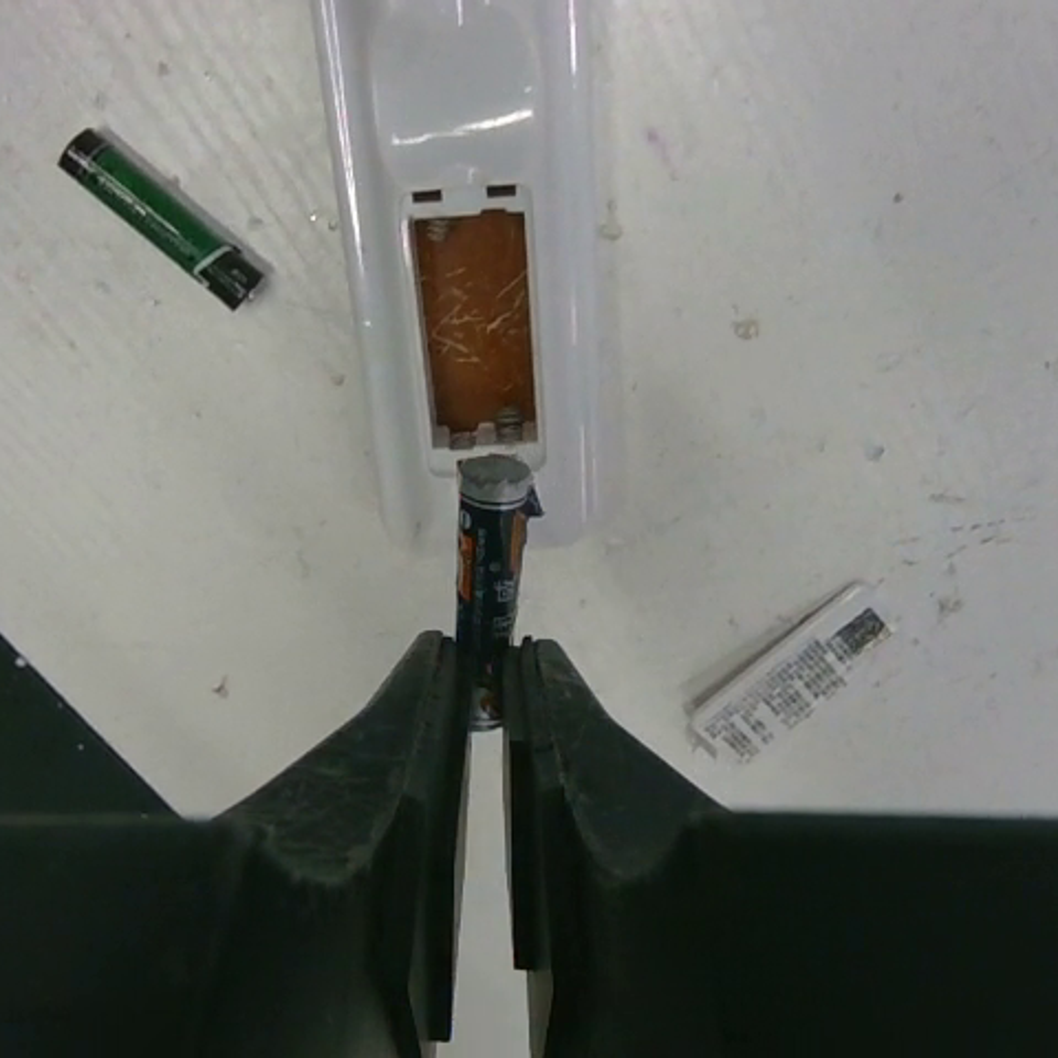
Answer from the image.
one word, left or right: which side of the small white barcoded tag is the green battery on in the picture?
left
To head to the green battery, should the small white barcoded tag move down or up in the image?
up
